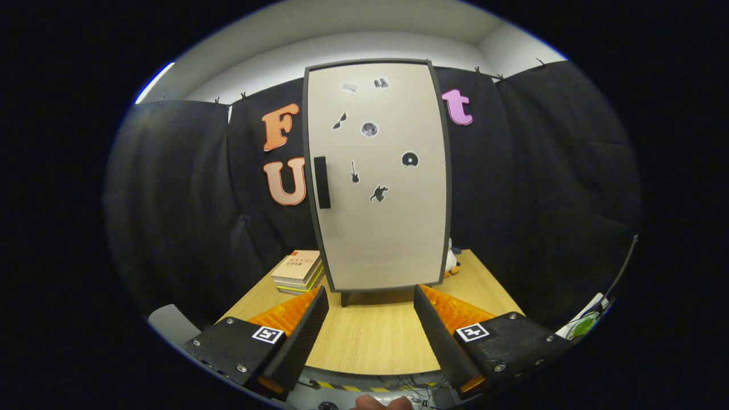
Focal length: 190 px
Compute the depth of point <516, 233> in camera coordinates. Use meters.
0.923

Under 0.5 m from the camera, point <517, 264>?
No.

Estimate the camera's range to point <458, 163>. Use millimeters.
888

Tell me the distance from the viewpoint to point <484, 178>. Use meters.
0.887

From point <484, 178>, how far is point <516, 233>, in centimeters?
48.4

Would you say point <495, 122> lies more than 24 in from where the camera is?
Yes.

